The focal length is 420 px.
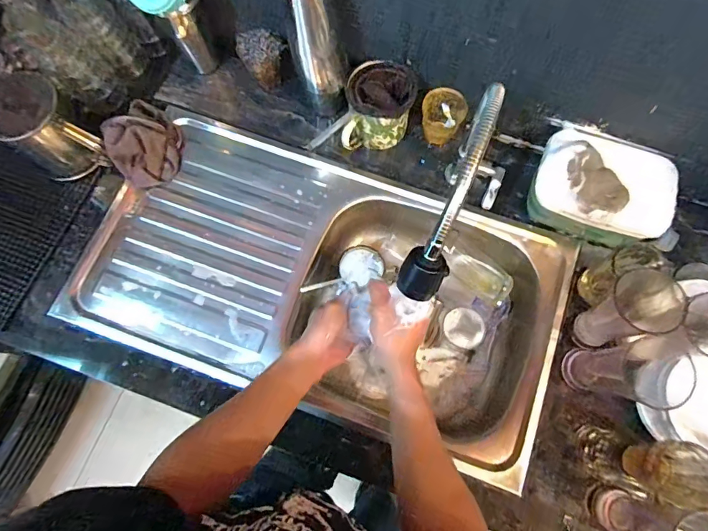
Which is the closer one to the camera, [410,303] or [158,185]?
[410,303]

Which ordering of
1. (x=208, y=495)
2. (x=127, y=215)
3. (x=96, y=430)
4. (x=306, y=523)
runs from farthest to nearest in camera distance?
(x=96, y=430)
(x=127, y=215)
(x=208, y=495)
(x=306, y=523)

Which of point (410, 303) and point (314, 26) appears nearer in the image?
point (410, 303)

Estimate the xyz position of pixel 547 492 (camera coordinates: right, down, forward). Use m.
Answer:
(0.271, 0.318, 0.569)

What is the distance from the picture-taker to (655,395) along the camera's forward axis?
0.556 metres

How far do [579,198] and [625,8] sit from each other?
9.84 inches

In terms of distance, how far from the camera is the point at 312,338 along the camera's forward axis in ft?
1.784

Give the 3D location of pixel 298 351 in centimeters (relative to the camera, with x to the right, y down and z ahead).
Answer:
(-7.0, 10.9, 53.4)

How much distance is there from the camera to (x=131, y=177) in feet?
2.300

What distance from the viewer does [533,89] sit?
2.122ft

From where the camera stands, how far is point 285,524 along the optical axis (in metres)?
0.353

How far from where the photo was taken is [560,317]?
2.086 feet

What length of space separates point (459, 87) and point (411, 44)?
0.101 metres

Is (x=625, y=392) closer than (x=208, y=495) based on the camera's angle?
No

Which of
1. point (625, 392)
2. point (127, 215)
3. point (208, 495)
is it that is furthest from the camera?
point (127, 215)

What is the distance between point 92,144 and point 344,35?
0.434 m

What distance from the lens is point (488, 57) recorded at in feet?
2.109

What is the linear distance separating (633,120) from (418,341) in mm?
472

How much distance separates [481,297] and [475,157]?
380 millimetres

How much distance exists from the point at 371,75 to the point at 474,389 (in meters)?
0.550

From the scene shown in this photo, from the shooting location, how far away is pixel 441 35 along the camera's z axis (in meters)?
0.639

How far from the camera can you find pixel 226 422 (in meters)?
0.473

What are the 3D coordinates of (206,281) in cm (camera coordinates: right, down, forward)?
(-22.9, 2.5, 66.4)
